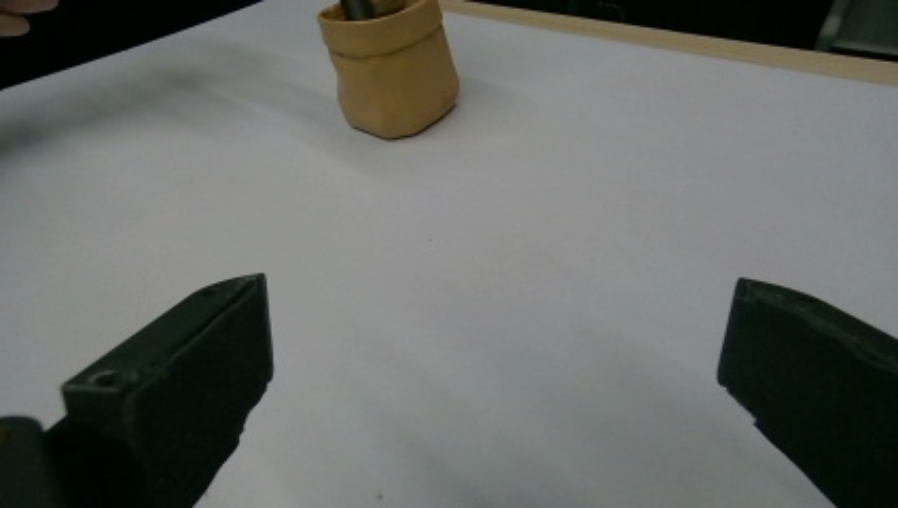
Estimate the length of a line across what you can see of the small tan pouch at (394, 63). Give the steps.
Actual size ≈ 7.6 cm
Endpoints: (338, 77), (449, 50)
Size in pixels = √((449 − 338)² + (77 − 50)²) = 114 px
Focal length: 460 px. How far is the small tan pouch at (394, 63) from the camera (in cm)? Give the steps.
Distance = focal length × actual size / size in pixels = 460 × 7.6 / 114 = 30.7 cm
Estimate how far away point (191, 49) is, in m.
0.518
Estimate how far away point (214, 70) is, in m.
0.459
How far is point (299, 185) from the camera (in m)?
0.289
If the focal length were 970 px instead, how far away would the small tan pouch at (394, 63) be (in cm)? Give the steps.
Distance = focal length × actual size / size in pixels = 970 × 7.6 / 114 = 64.7 cm
